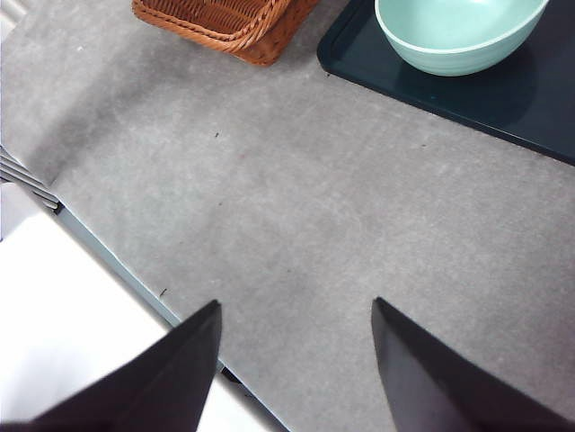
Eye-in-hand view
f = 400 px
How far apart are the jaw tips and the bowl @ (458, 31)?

Roughly 31.3 centimeters

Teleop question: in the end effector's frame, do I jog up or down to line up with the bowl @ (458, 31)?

Up

